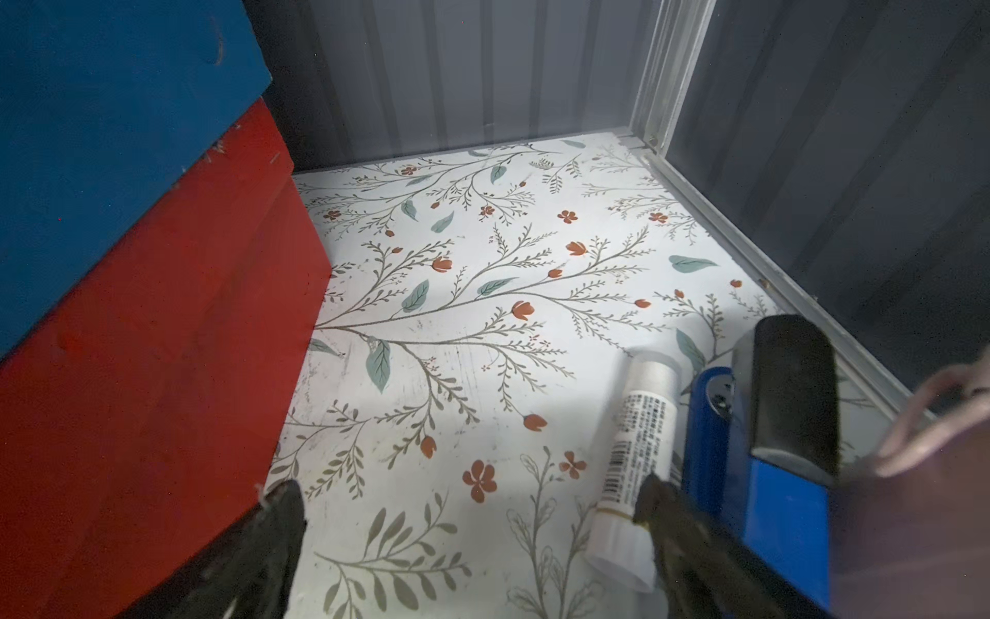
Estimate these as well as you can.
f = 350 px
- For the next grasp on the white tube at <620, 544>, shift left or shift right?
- The white tube at <620, 544>? right.
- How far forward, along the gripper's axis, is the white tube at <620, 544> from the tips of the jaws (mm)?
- I'd say 17mm.
